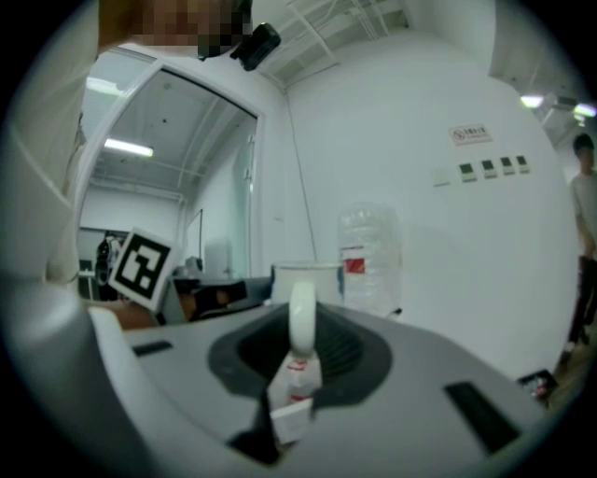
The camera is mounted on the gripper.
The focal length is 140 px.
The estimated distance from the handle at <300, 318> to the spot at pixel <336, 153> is 38.0 inches.
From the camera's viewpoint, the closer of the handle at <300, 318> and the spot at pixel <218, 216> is the handle at <300, 318>.
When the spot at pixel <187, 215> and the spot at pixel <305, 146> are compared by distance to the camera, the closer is the spot at pixel <305, 146>.
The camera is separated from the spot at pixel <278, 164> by 41.5 inches.
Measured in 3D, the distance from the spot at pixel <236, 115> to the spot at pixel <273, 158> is 72.9 inches.
